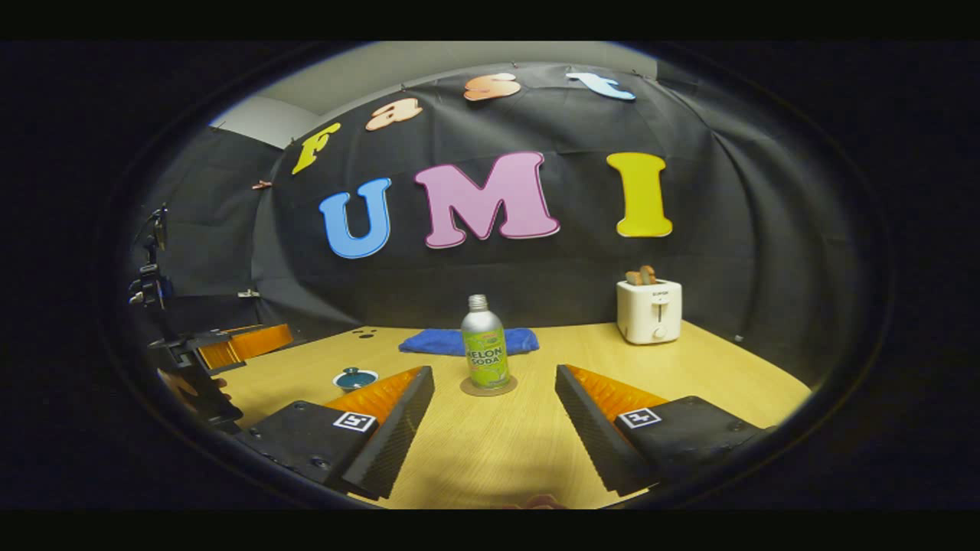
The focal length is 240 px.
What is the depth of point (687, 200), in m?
0.468
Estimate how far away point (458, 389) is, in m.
0.384
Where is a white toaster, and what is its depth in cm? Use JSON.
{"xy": [648, 303], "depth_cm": 42.6}
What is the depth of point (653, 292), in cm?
41.5
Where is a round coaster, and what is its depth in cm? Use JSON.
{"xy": [468, 387], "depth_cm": 39.0}
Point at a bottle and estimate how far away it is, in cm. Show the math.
Position in the image: (485, 343)
Edge pixels: (464, 345), (504, 338)
Span in the image = sqrt((504 - 464)^2 + (345 - 338)^2) = 41 px
Real span ≈ 6.2 cm
Distance = focal length * real span / span in the image = 240 * 6.2 / 41 = 36.3 cm
